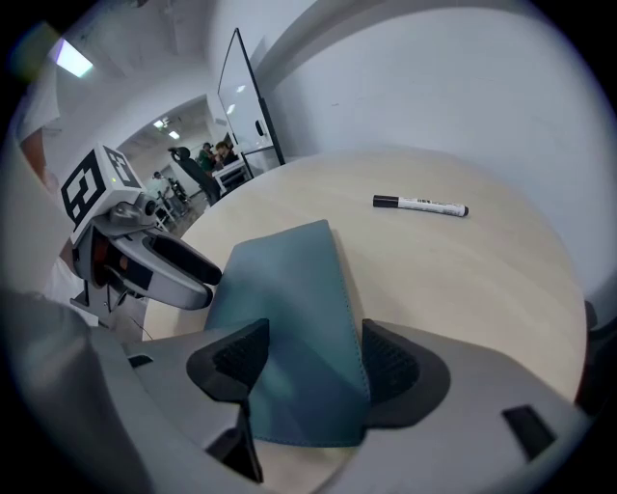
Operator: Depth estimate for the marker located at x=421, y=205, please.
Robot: roughly 7.3in
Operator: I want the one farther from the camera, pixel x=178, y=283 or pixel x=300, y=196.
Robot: pixel x=300, y=196
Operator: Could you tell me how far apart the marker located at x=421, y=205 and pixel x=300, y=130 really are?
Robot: roughly 50.3in
